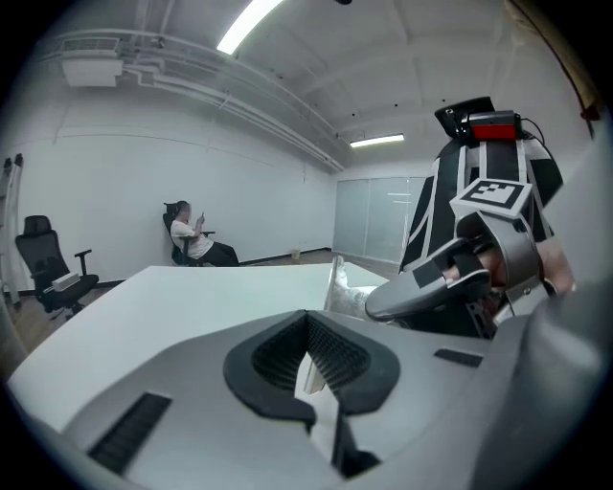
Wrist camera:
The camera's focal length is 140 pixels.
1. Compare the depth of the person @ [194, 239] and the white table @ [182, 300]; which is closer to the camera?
The white table
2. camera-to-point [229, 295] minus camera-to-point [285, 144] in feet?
-8.8 feet
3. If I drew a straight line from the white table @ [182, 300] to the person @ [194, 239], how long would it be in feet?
5.6 feet
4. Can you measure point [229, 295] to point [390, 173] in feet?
15.1 feet
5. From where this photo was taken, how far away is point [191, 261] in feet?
5.4 feet
